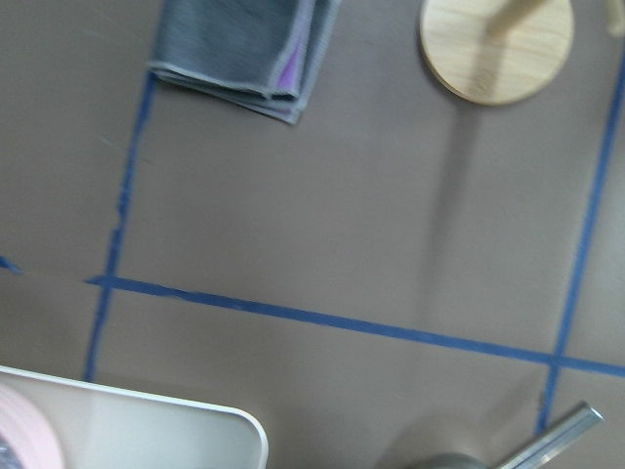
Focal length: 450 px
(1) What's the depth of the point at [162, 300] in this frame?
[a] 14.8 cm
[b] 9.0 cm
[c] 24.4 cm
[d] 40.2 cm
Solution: [d] 40.2 cm
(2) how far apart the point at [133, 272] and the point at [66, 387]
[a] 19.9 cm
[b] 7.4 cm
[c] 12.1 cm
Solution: [c] 12.1 cm
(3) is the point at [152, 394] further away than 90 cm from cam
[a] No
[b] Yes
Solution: [a] No
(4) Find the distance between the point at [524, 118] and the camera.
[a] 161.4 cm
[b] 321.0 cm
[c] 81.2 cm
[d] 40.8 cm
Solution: [d] 40.8 cm
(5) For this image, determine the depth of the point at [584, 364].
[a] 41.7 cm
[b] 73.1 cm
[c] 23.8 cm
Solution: [a] 41.7 cm
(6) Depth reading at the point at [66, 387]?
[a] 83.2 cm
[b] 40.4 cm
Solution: [b] 40.4 cm
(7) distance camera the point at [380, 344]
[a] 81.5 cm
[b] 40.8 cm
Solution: [b] 40.8 cm
